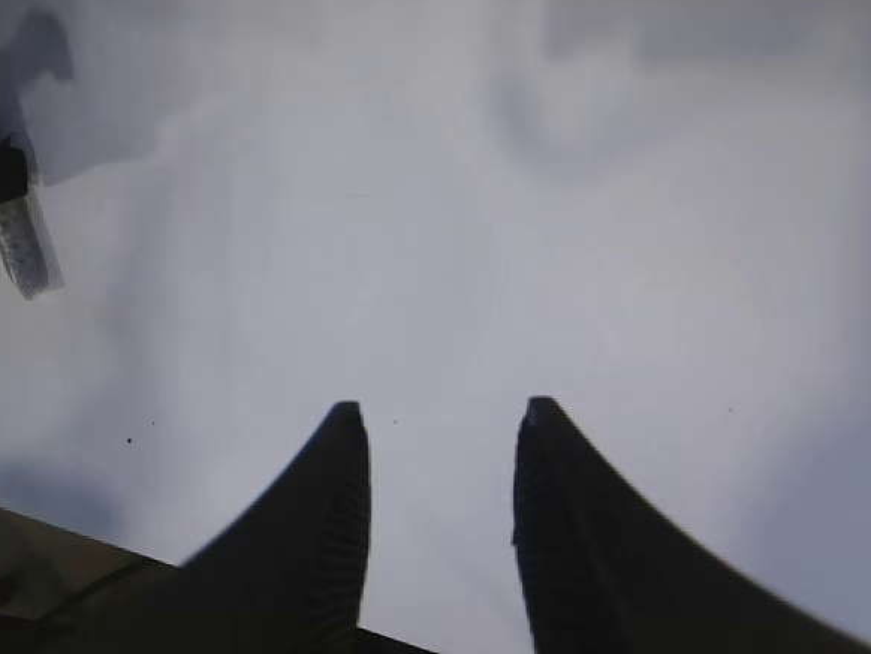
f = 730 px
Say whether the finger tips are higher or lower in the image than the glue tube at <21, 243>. lower
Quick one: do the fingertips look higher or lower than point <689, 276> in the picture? lower
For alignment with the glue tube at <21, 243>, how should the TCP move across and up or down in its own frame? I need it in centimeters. 19.2 to the left, 6.1 down
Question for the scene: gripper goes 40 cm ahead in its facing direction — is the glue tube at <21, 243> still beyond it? no
